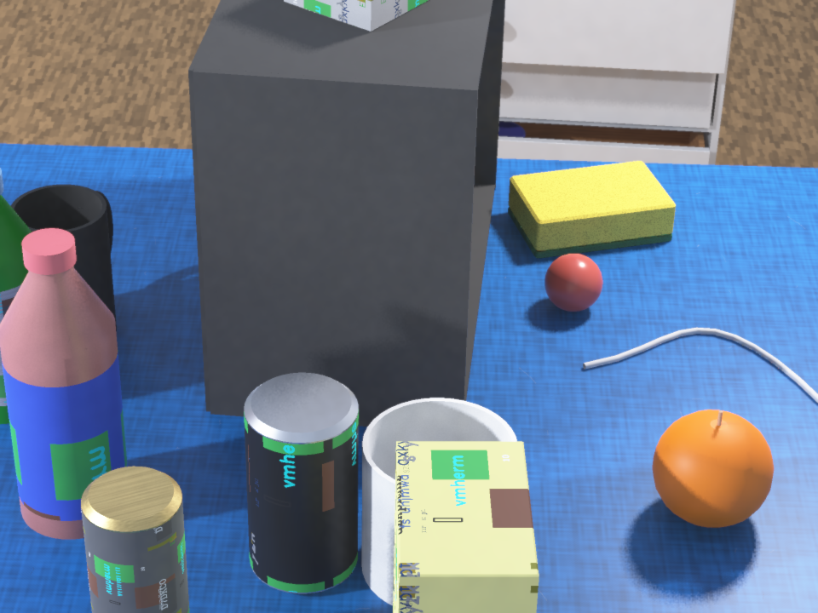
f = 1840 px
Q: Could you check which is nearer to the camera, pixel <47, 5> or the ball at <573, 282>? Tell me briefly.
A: It's the ball at <573, 282>.
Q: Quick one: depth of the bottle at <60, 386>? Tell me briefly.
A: The bottle at <60, 386> sits about 1.077 m away.
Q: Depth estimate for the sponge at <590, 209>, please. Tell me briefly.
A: About 1.421 m from the camera.
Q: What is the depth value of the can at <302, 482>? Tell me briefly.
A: It's 1.051 m away.
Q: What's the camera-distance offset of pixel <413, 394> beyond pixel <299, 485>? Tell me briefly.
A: Around 0.171 m, I think.
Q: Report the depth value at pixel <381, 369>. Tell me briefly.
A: 1.215 m.
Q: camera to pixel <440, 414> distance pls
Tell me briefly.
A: Looks like 1.117 m.
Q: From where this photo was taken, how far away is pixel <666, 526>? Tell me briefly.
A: About 1.163 m from the camera.
